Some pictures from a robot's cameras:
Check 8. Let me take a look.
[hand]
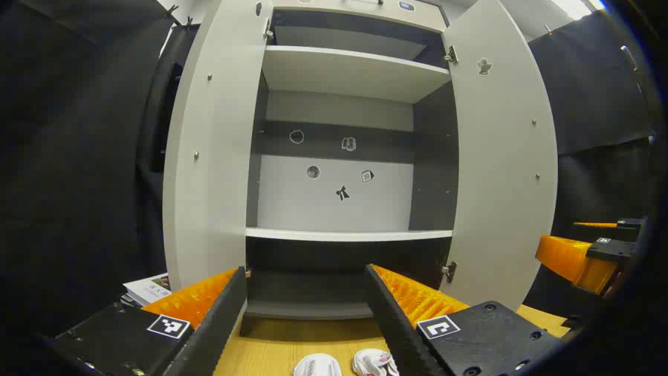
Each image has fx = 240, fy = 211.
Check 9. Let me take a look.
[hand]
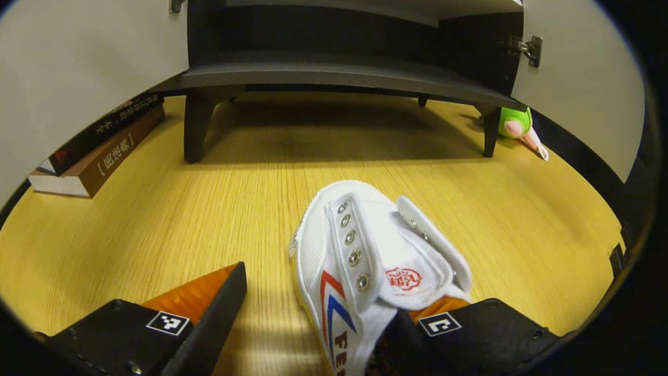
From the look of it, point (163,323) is 0.063 m from the camera.
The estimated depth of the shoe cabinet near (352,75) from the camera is 0.235 m.
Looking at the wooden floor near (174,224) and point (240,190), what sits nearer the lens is the wooden floor near (174,224).
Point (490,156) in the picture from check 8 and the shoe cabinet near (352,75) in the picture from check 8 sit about 0.405 m from each other.
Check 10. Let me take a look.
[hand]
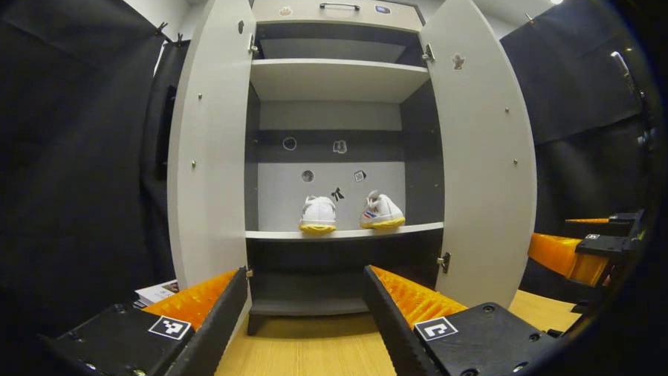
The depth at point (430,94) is 0.546 m.
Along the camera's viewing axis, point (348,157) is 0.751 m out.
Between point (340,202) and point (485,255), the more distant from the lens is point (340,202).
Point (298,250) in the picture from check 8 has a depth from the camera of 0.674 m.
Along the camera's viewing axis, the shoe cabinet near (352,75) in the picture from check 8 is 0.554 m out.
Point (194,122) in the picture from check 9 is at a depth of 0.247 m.
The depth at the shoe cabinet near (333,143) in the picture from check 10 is 0.743 m.
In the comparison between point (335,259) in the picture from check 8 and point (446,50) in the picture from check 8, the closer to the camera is point (446,50) in the picture from check 8.
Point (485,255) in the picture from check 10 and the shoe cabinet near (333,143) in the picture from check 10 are 0.567 m apart.
